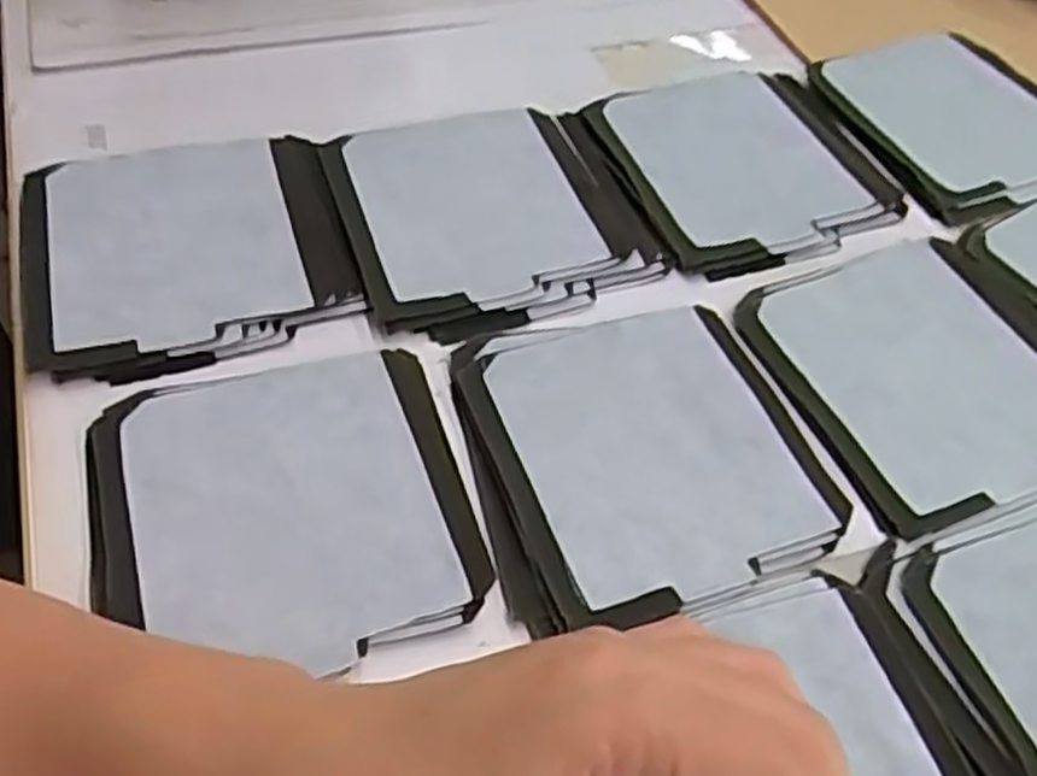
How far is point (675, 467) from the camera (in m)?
0.376
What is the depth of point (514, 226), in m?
0.459
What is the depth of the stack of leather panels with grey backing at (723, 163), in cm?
50.5
